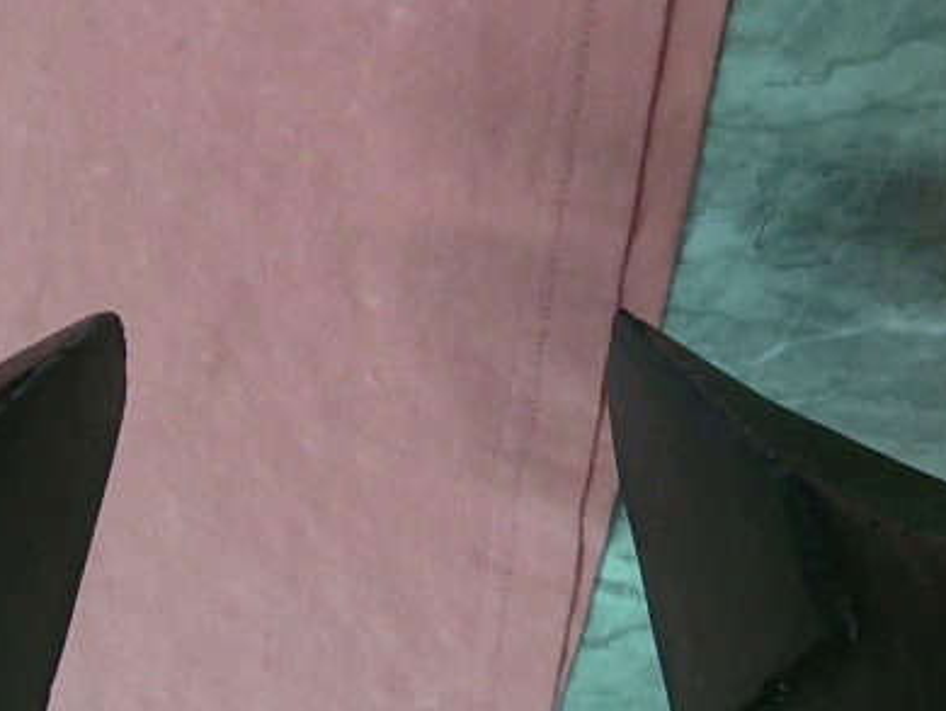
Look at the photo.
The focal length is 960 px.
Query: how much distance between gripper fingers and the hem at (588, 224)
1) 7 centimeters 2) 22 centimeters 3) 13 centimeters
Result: 1)
